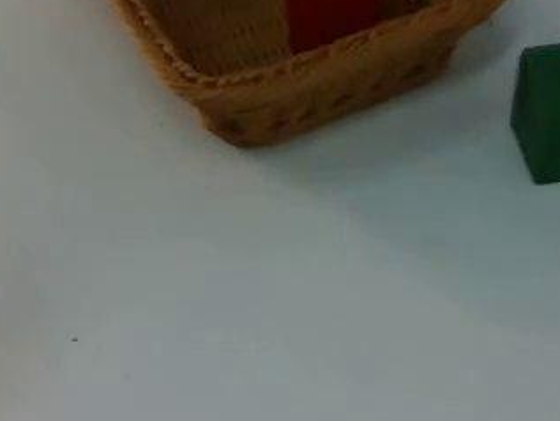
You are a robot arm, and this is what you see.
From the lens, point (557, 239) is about 51 centimetres away.
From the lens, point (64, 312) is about 50 centimetres away.
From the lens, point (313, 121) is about 57 centimetres away.
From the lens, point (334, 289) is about 50 centimetres away.
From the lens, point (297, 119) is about 56 centimetres away.
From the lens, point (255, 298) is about 50 centimetres away.
